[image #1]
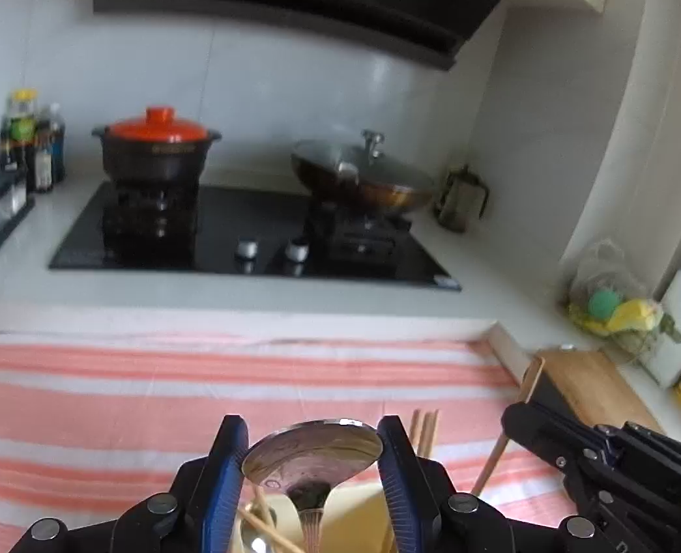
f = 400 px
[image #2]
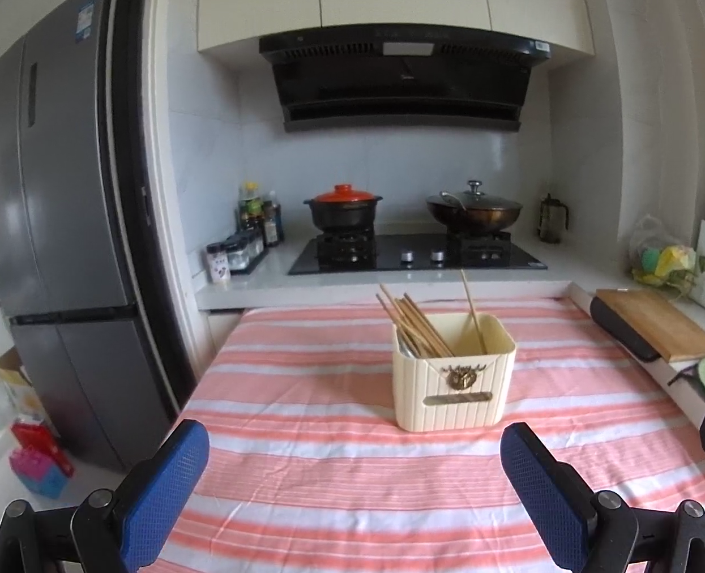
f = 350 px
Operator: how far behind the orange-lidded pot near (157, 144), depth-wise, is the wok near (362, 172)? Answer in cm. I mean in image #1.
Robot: 10.9
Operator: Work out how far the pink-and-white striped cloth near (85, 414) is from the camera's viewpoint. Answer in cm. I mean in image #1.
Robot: 37.5
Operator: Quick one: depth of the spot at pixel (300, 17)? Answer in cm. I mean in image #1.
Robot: 78.6
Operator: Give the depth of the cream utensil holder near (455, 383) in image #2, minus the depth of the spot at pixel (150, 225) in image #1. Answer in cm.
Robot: -24.5
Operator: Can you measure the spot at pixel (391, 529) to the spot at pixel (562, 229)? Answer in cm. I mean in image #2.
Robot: 127.9
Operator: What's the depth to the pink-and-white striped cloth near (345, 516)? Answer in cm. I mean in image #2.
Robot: 33.1
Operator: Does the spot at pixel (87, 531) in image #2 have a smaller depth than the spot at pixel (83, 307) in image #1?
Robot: Yep
